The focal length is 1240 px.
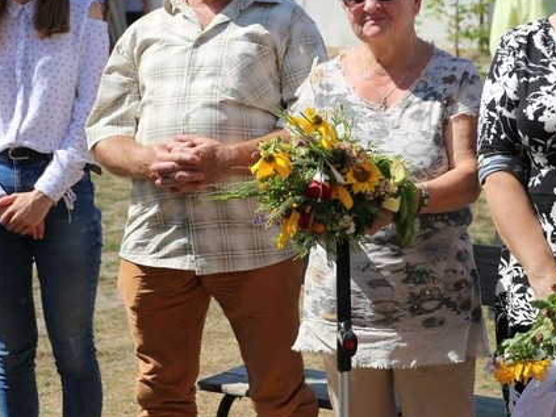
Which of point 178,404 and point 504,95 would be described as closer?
point 504,95

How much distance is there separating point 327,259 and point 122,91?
1.10m

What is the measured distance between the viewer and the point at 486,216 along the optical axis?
10387mm

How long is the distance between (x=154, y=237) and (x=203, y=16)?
0.76 metres

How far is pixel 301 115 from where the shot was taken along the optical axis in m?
3.35

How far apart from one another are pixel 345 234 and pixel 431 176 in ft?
1.50

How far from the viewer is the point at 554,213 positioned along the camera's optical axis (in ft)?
10.6

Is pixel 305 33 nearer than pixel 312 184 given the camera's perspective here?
No

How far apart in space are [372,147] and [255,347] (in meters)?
0.93

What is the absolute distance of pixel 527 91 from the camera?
3242mm

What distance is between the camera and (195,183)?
396 cm

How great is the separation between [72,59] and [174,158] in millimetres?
818

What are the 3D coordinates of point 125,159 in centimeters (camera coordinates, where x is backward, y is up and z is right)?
(-409, 16, -50)

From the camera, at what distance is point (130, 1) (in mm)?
26689

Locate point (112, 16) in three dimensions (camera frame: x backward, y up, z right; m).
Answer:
(-25.67, 3.97, -3.43)

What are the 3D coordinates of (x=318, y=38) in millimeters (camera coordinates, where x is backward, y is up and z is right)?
(-4189, 576, 138)

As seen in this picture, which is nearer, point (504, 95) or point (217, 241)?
point (504, 95)

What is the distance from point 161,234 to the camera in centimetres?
411

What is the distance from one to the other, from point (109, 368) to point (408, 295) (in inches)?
127

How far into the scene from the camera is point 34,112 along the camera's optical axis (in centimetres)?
444

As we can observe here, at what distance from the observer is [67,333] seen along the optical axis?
14.8 feet
